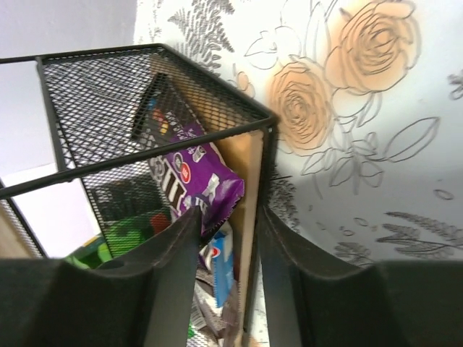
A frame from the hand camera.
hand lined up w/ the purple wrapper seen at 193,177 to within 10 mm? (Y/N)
N

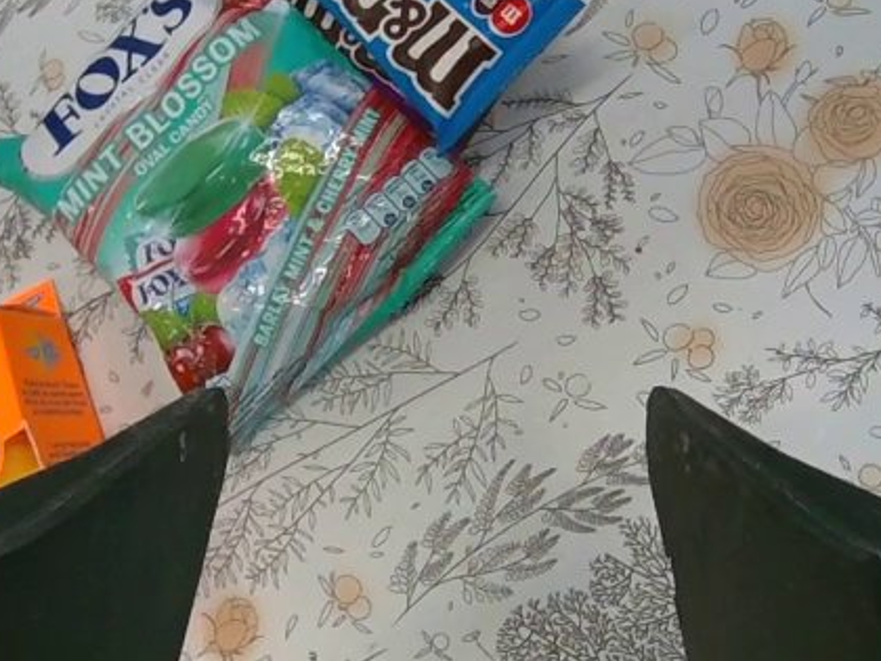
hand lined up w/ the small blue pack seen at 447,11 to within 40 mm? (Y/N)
Y

